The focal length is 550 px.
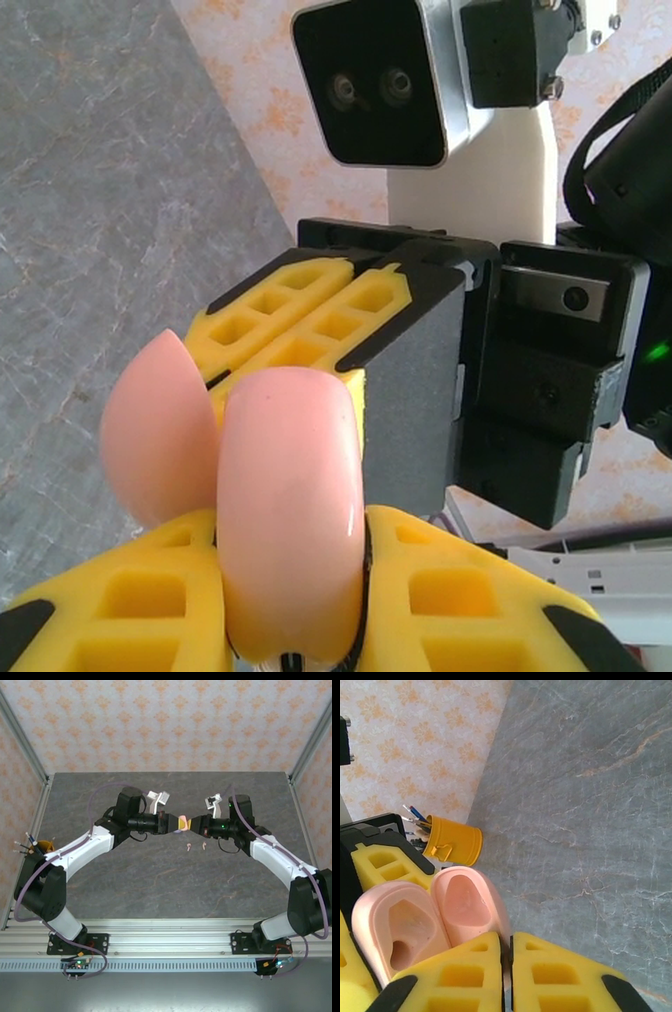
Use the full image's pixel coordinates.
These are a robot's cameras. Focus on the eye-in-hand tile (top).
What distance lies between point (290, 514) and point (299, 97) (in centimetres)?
63.1

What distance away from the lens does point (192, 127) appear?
20.48 inches

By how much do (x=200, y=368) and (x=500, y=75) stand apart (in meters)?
0.093

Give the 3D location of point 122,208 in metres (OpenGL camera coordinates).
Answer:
(-0.162, 0.097, -0.404)

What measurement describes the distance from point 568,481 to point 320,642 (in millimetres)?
94

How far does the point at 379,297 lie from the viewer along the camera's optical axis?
0.126 metres

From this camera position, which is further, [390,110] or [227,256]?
[227,256]

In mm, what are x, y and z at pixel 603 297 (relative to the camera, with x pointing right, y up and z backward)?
(61, 9, -131)

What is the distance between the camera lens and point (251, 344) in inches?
4.71

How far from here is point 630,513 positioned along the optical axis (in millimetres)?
745

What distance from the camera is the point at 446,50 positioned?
0.123 meters

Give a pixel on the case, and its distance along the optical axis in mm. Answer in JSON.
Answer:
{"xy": [284, 490], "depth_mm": 67}

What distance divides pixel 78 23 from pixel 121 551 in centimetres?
48.2

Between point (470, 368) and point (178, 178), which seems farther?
point (178, 178)

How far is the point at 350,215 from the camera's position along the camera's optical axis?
0.672 m

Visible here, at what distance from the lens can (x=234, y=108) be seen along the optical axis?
2.127 ft

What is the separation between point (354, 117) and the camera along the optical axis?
0.143m

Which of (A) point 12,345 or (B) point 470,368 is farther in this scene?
(A) point 12,345
